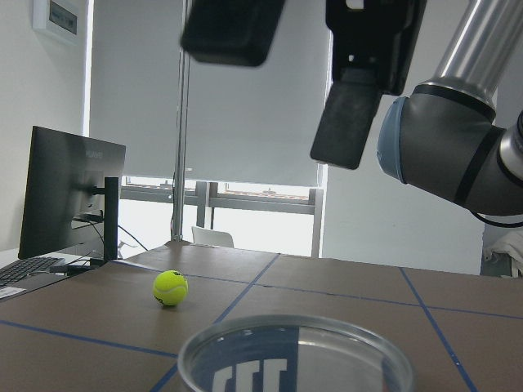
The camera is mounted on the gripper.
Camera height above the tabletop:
28cm
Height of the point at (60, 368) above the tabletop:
0cm
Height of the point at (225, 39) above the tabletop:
35cm
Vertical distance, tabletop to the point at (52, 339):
0cm
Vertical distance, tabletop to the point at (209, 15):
36cm
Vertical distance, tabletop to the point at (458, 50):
40cm
